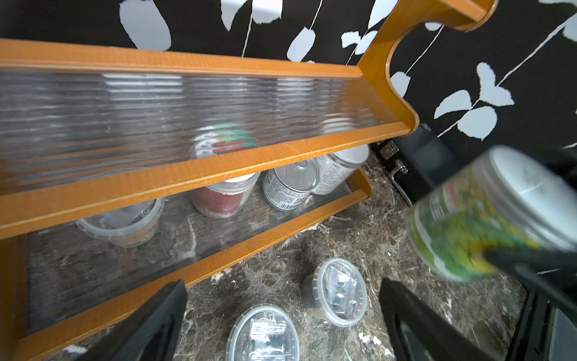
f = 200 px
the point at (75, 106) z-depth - 0.15 m.
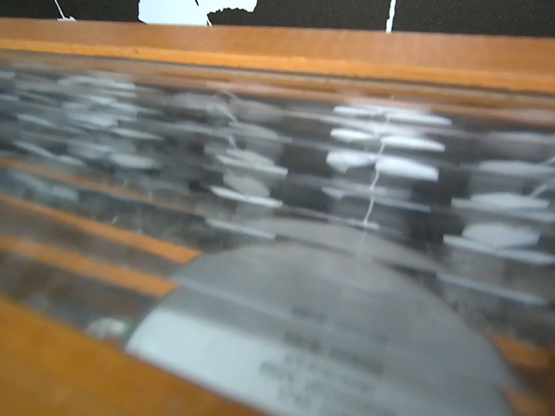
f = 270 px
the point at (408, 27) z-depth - 0.24 m.
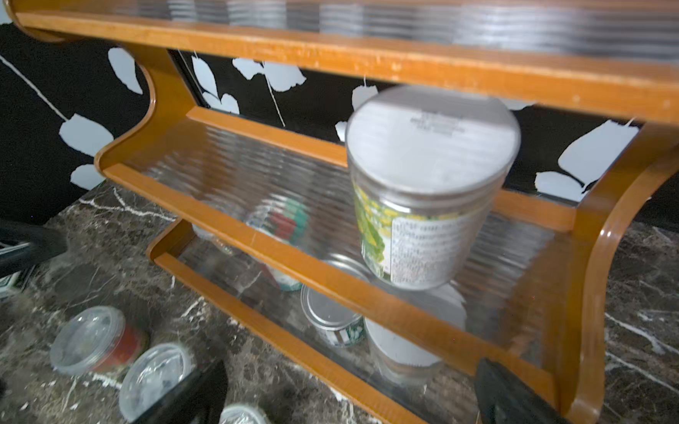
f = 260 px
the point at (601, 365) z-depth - 0.12 m.
